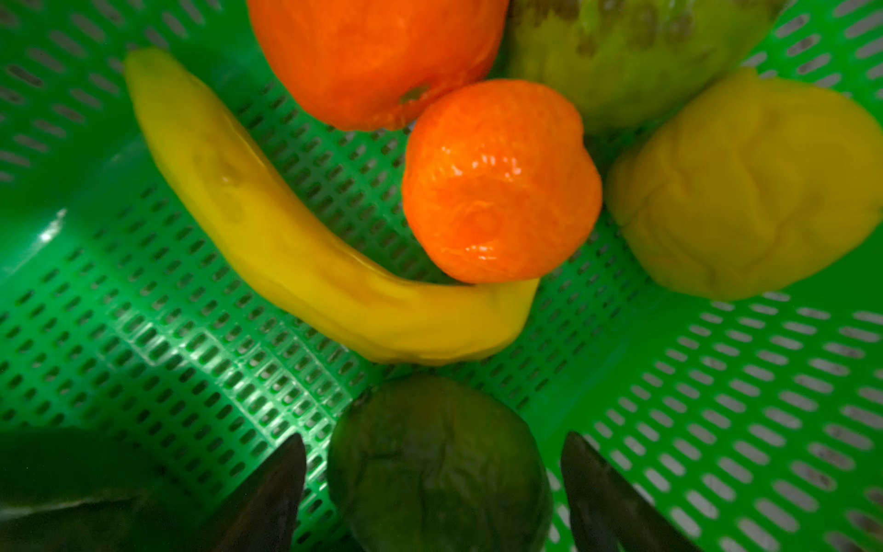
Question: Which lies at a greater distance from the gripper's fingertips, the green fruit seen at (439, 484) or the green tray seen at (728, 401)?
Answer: the green tray

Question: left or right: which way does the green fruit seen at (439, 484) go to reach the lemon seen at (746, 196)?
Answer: right

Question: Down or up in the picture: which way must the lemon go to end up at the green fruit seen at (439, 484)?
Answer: down

